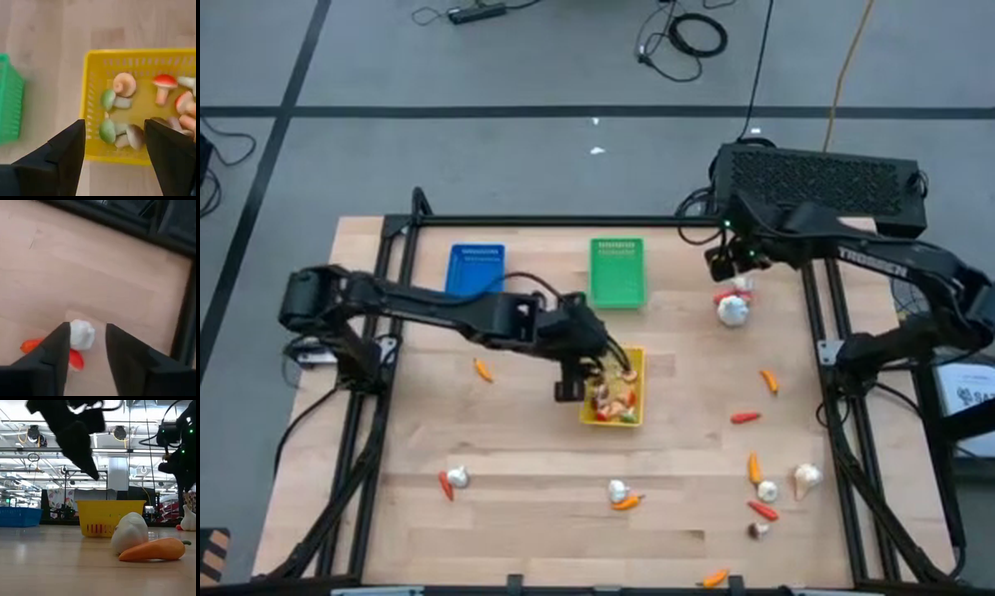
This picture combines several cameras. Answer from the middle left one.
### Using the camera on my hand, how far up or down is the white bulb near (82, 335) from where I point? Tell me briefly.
Roughly 5.4 cm down.

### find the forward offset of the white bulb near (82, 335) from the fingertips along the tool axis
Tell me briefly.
Approx. 8.0 cm.

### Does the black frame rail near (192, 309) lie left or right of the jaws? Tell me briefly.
Right, that's it.

